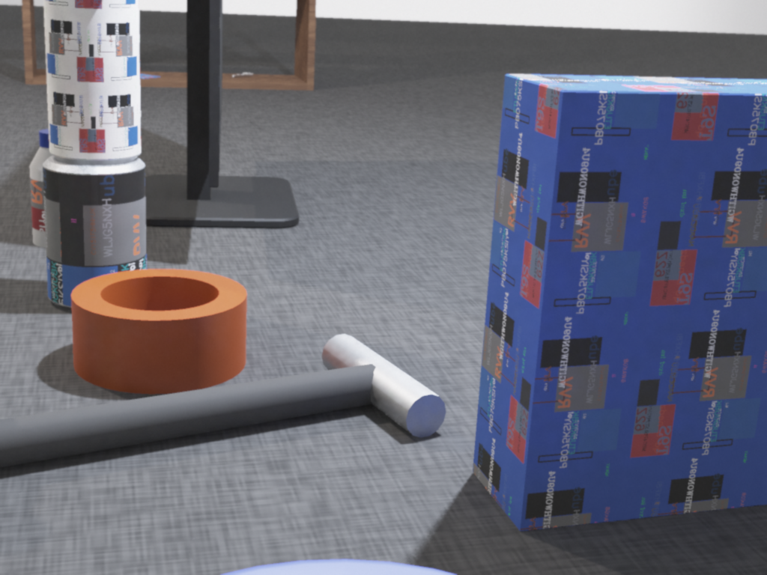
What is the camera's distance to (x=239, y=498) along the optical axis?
1.776 ft

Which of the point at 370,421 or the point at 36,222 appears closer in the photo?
the point at 370,421

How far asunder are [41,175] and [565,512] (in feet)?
2.015

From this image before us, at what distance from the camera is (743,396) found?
0.537 m

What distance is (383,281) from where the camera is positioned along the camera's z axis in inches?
36.34

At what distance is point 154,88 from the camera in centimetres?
212.4

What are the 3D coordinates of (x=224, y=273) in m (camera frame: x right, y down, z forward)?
(-0.136, -0.012, 0.920)

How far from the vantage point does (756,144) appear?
1.628 ft

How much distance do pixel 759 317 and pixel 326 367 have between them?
0.943 feet

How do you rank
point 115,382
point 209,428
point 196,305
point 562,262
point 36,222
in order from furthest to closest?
point 36,222, point 196,305, point 115,382, point 209,428, point 562,262

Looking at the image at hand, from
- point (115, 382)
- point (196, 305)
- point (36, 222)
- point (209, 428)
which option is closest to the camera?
point (209, 428)

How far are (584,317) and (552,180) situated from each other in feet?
0.222

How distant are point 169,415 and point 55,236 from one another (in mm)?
261

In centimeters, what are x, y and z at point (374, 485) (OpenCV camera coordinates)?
(-0.5, 10.4, 56.2)

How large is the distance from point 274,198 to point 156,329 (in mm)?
532

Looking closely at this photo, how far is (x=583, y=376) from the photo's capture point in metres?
0.507

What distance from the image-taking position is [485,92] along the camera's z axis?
2.358 m

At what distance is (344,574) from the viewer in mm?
441

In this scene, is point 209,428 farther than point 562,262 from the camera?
Yes

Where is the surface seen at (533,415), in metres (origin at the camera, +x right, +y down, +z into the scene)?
(0.071, 0.060, 0.505)

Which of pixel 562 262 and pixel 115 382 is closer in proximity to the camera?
pixel 562 262

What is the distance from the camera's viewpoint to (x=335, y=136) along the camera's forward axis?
5.458 ft

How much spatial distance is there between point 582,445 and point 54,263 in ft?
1.480
